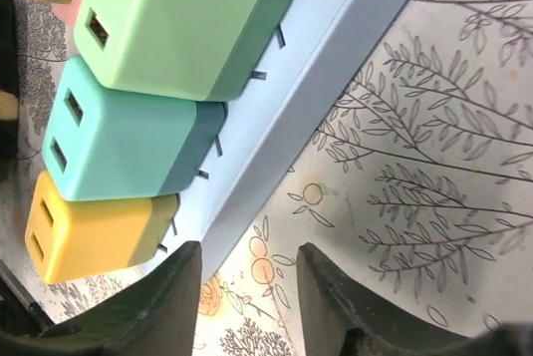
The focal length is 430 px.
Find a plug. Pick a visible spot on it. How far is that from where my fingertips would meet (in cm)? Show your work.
Where the fingertips would meet: pixel (248, 253), depth ≈ 14.9 cm
Plug: pixel (180, 15), depth ≈ 9.7 cm
Ahead = object depth − fingertip depth = 9.7 − 14.9 = -5.2 cm
Right of the fingertips ≈ -1.5 cm
Down from the fingertips ≈ -6.0 cm
Straight-line distance = √(ahead² + right² + down²) = √((-5.2)² + (-1.5)² + (-6.0)²) = 8.1 cm
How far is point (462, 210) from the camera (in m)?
0.121
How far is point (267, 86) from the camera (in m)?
0.126
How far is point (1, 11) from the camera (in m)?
0.324
